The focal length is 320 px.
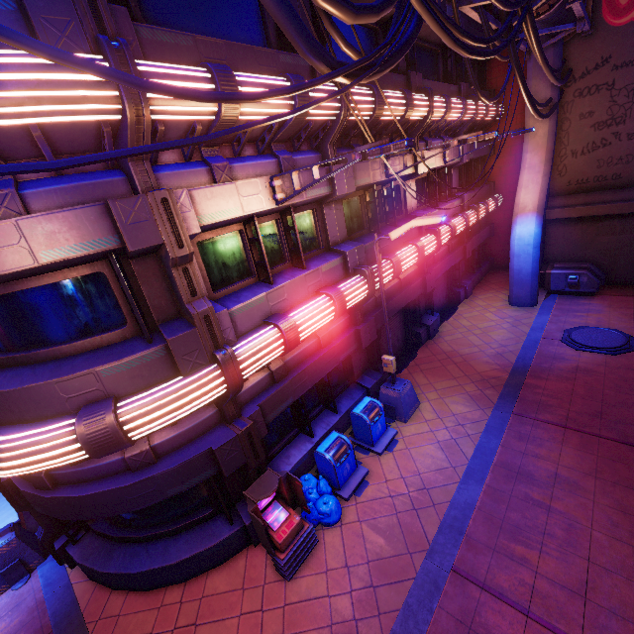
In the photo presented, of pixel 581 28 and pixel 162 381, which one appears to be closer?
pixel 162 381

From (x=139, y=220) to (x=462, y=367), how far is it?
11.4 metres

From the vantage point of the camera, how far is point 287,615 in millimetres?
6023

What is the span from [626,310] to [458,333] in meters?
6.75

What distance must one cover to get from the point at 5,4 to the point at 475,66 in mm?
20092

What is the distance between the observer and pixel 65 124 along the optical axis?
4.17m

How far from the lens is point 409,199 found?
41.1 ft

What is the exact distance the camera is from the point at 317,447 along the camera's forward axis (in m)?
8.25

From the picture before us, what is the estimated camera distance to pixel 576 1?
9.26 meters

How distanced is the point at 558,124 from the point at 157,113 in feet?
59.2

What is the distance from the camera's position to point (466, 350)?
13.0 meters

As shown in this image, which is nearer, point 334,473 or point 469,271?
point 334,473

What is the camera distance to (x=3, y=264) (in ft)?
14.1

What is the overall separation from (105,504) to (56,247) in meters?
4.76

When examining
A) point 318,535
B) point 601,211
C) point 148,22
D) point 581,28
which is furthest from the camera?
point 601,211

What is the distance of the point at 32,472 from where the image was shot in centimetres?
498

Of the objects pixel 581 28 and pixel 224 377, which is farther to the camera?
pixel 581 28

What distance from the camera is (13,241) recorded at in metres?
4.27

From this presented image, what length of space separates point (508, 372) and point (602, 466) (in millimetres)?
4015

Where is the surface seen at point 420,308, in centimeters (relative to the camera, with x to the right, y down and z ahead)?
(448, -36, 1373)

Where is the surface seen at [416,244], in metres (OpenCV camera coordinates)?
(3.56, -2.60, 11.33)

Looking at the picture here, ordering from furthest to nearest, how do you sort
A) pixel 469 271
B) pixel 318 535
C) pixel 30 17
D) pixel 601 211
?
pixel 469 271 > pixel 601 211 > pixel 318 535 > pixel 30 17

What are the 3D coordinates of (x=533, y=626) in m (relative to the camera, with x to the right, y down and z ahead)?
(3.57, 5.10, 5.23)
